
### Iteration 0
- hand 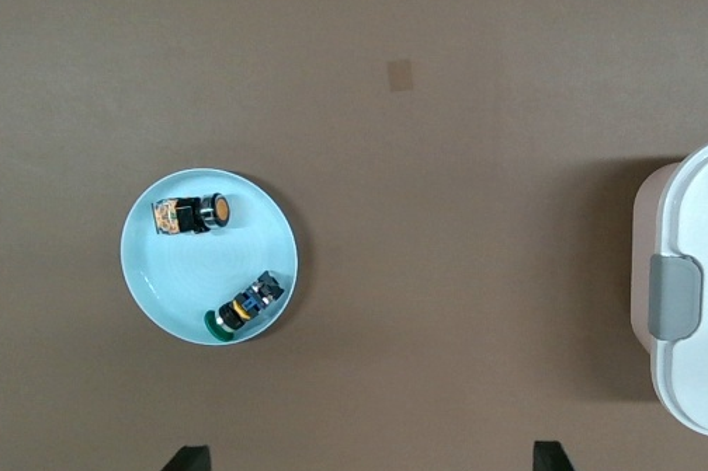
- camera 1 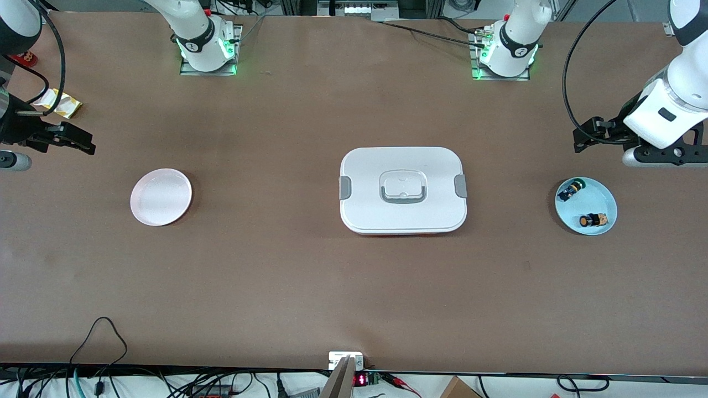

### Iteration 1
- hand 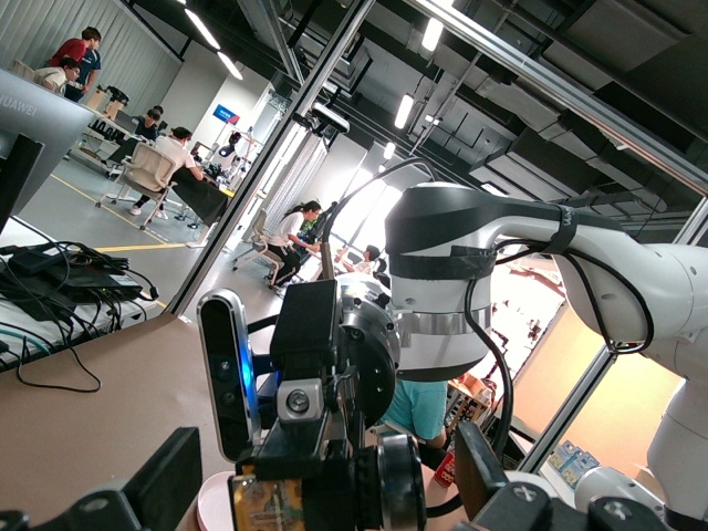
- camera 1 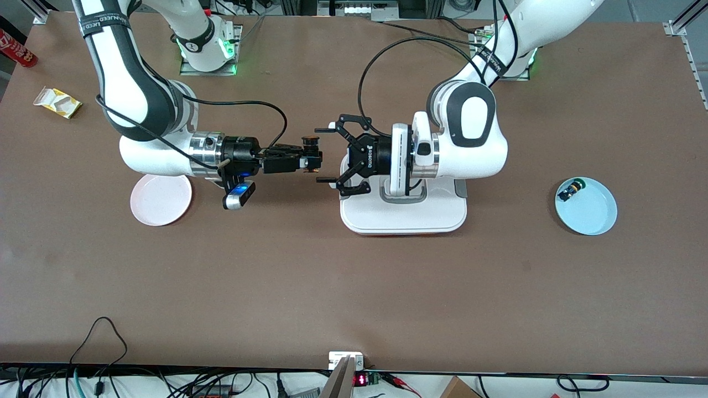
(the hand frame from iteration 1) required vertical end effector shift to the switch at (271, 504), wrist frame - down: 2.5 centimeters

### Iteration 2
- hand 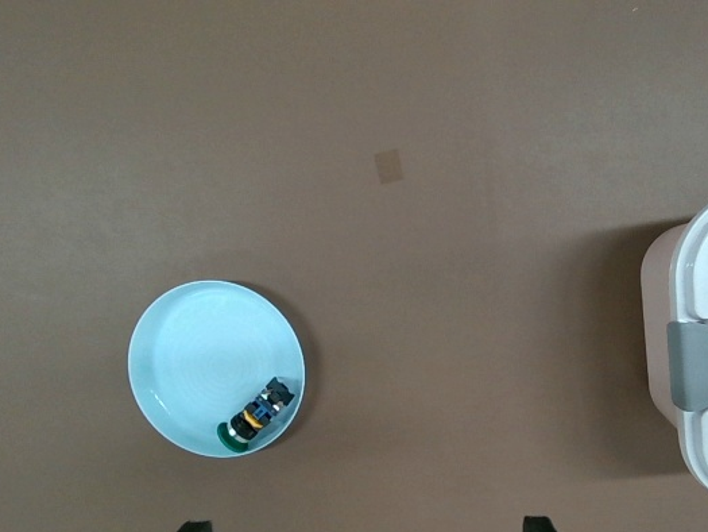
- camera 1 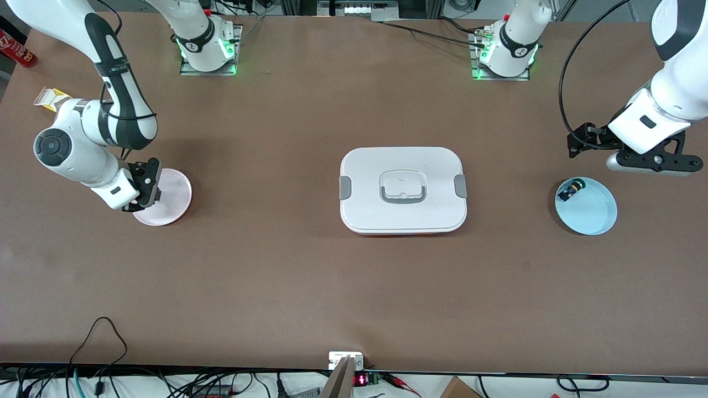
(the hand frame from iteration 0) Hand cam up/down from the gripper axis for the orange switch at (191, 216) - up
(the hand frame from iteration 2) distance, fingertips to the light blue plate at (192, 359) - 43.8 centimeters
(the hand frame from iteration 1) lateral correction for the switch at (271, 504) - left
